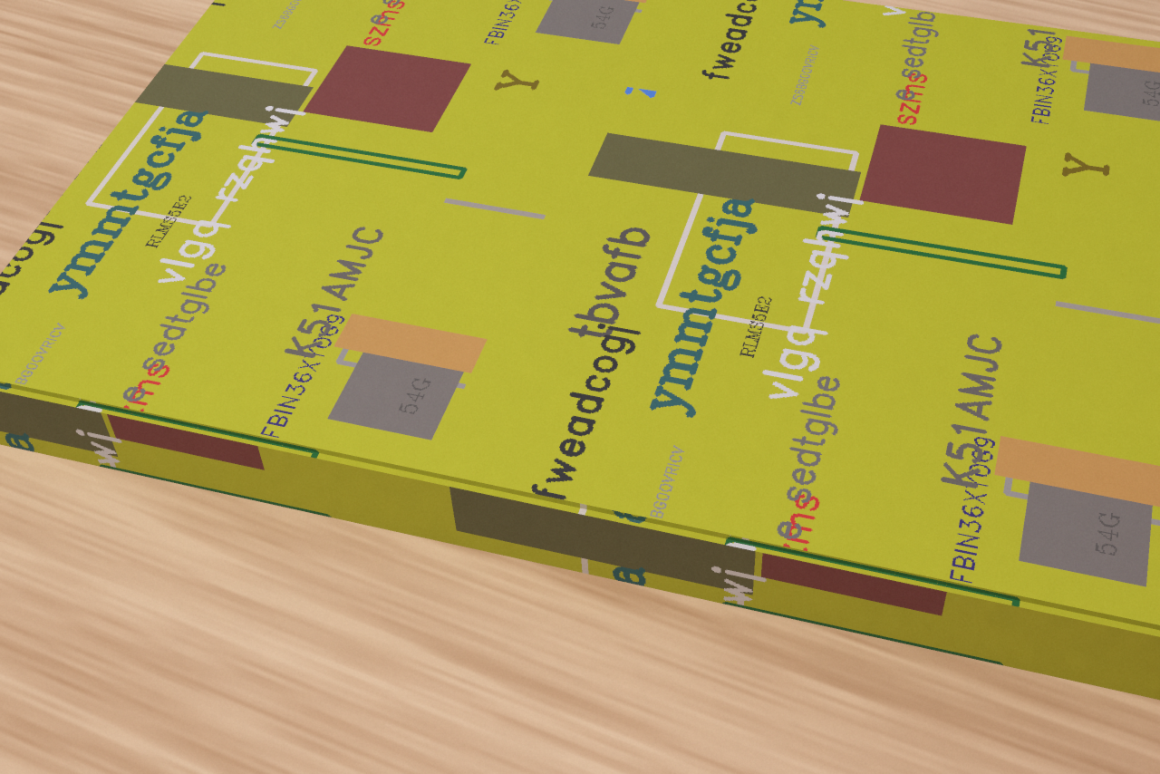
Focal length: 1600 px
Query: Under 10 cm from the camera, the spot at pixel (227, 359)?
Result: no
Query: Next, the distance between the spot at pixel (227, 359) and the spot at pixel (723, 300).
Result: Just about 7.3 cm.
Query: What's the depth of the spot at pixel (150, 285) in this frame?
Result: Estimated at 24.6 cm.
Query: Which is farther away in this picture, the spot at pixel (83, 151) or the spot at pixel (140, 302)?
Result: The farther one is the spot at pixel (83, 151).
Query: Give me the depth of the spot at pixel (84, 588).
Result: 22.5 cm or so.
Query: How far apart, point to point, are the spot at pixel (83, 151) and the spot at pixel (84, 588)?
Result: Best guess: 10.0 cm.
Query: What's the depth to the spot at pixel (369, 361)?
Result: Depth: 23.3 cm.
